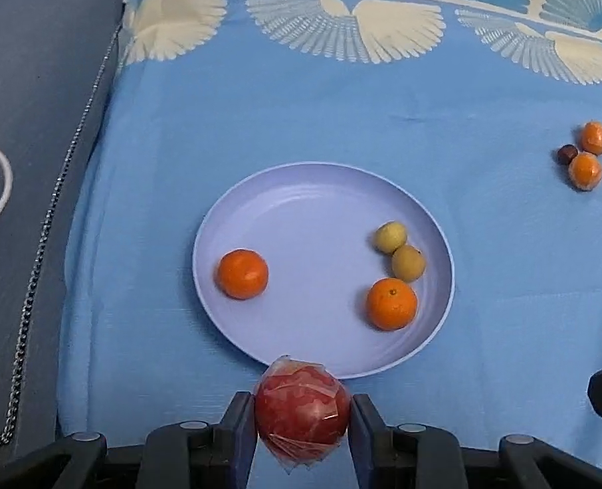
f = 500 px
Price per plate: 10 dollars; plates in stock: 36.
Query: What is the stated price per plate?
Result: 10 dollars
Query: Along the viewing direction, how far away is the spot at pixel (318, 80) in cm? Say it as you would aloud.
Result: Fifty-five centimetres
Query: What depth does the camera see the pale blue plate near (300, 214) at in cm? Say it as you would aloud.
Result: Forty-two centimetres
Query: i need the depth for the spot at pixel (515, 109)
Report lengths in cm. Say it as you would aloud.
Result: Fifty-four centimetres
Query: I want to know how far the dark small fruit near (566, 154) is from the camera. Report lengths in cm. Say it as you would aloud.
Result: Forty-eight centimetres
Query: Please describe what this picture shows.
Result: The picture shows a black gripper holding a red, round item in clear wrapping in front of a light purple plate with orange and yellowish round fruits, set on a blue patterned cloth.
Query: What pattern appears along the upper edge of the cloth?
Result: The upper edge of the cloth bears a pattern of pale, fan-like shapes with radiating segments.
